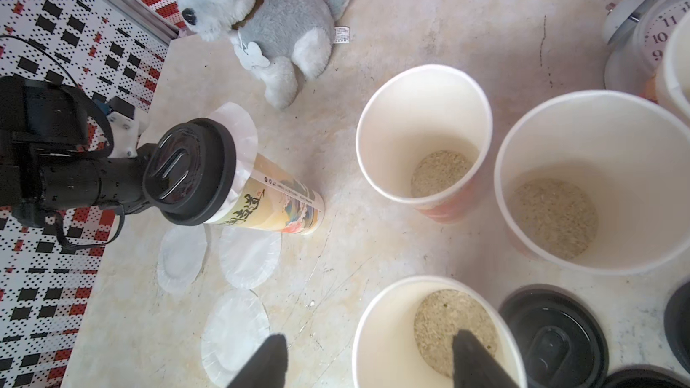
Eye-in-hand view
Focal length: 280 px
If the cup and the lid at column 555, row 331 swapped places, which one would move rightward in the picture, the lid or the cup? the cup
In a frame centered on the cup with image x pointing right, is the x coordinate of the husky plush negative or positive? negative
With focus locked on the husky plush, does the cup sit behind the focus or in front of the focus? in front of the focus
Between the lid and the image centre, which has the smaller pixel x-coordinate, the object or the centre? the centre
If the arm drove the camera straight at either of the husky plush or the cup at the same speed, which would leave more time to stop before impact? the husky plush
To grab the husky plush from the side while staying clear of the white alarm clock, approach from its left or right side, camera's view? left
